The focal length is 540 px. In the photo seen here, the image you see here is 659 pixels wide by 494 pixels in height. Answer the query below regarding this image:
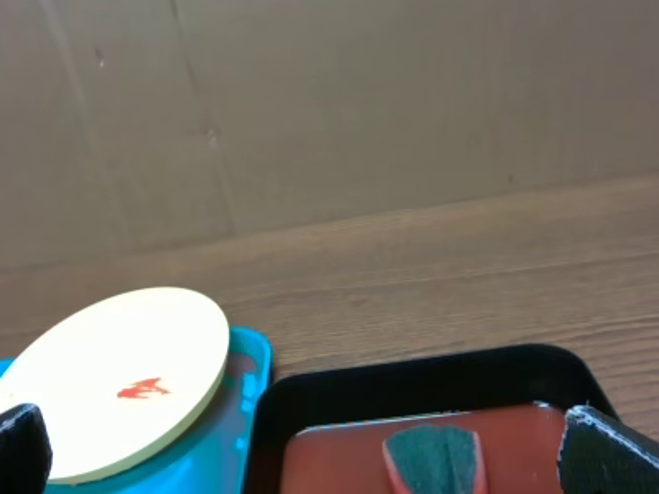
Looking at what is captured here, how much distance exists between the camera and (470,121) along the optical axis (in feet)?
1.918

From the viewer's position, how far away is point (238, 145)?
610mm

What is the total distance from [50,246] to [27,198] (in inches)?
2.70

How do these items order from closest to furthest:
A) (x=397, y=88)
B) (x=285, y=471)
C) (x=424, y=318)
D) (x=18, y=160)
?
1. (x=285, y=471)
2. (x=424, y=318)
3. (x=397, y=88)
4. (x=18, y=160)

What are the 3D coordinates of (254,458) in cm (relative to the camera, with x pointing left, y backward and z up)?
(4.0, -28.5, -11.3)

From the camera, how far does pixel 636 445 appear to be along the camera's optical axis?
7.8cm

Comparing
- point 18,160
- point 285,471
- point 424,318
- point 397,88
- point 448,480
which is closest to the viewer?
point 448,480

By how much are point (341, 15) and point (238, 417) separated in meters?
0.405

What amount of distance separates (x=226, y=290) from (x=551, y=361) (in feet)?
1.051

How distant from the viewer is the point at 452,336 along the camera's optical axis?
0.407 metres

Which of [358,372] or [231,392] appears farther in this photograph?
[231,392]

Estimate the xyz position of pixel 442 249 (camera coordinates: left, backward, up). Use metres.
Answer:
(-0.109, -0.527, -0.002)

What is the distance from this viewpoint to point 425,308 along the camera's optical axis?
0.444 meters

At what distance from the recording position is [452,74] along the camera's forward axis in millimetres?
565

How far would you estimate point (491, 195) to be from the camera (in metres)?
0.619

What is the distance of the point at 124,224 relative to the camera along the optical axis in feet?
2.176

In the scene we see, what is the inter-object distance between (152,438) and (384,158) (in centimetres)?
39.2

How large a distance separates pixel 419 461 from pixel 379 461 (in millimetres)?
42

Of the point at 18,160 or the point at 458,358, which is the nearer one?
the point at 458,358

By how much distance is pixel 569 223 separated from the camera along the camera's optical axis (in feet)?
1.731

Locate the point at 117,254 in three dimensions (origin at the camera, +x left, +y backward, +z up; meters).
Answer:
(0.272, -0.673, -0.009)

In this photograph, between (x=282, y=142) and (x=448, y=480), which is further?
(x=282, y=142)

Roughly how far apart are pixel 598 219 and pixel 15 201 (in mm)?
672
